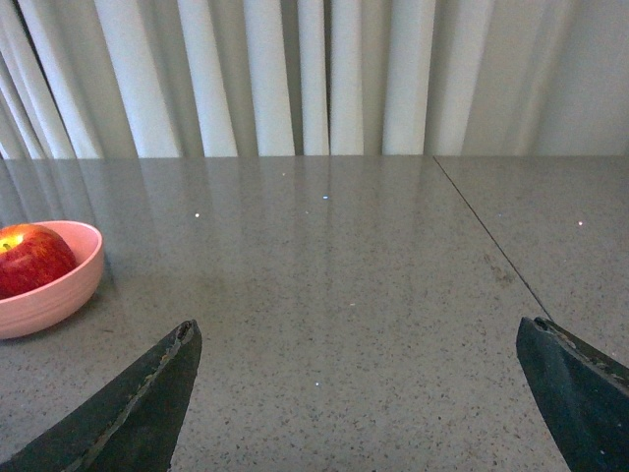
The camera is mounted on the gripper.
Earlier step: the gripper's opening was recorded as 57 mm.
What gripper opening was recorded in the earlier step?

The recorded gripper opening was 57 mm.

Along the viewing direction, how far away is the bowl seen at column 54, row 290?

about 0.29 meters

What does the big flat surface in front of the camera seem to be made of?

It looks like speckled stone or a stone-like composite.

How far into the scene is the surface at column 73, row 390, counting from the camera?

about 0.27 meters

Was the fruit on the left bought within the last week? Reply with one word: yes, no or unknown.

Unknown

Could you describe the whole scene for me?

A speckled gray surface stretches back to a pale, pleated curtain or panel. On the left, a pink bowl holding a red and yellow fruit that looks like an apple is partly cut off by the edge of the photo. Two dark gripper fingers reach in from the lower corners.

